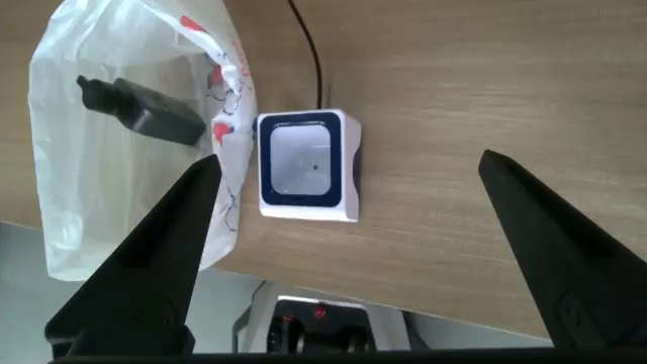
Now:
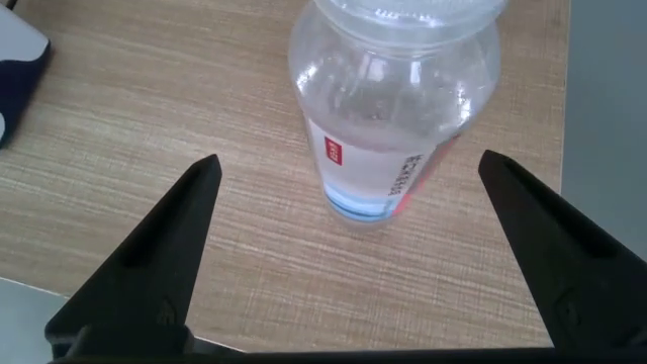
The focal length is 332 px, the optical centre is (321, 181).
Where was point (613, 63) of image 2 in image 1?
out of view
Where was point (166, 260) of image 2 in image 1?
on the gripper
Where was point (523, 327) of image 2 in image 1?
out of view
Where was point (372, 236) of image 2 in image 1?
out of view
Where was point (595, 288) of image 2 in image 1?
on the gripper
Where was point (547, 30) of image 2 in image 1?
out of view
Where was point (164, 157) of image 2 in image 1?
[479, 211]
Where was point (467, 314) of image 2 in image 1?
out of view
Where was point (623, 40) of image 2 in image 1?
out of view
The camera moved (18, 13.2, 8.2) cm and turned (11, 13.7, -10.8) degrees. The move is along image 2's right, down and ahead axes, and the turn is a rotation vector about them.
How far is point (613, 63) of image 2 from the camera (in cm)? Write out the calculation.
Match in image 1: out of view, so can't triangulate
Depth ≈ 27.1 cm
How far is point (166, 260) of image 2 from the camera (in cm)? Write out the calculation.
Match in image 1: it moves with the camera, so can't triangulate
Depth ≈ 8.2 cm
